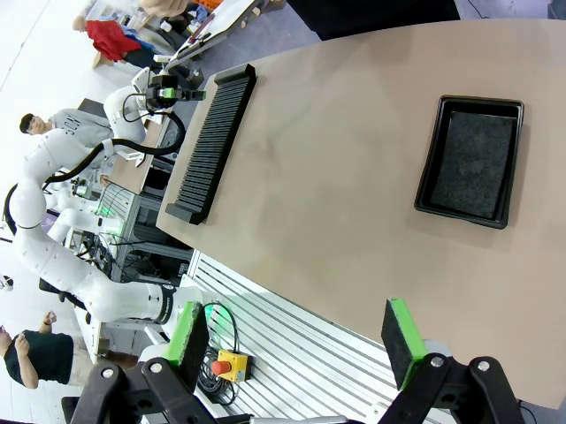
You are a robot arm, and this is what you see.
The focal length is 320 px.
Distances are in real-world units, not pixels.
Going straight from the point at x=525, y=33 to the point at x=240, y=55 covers 3.037 m.
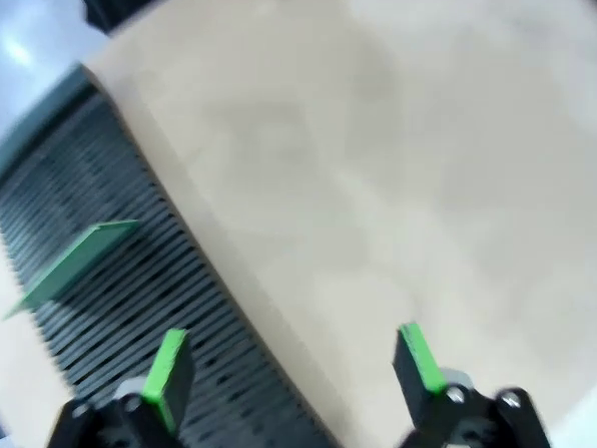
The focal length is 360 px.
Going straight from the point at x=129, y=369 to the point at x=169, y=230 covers 0.119 m.
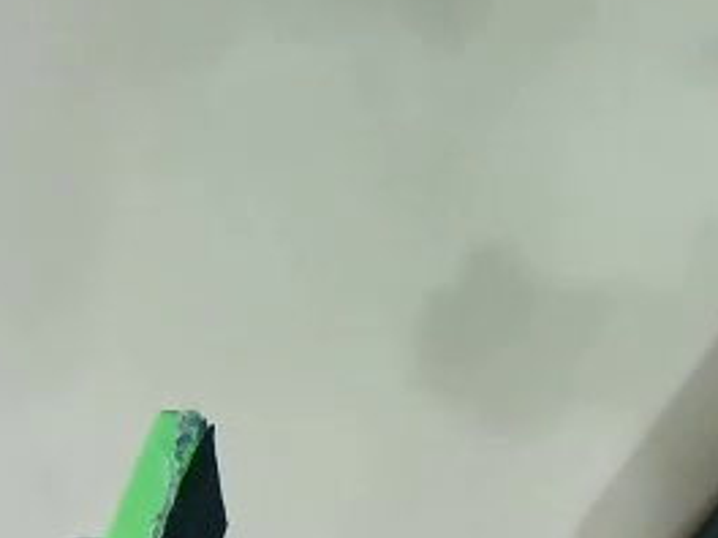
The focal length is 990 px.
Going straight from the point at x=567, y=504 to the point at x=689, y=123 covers 0.121 m.
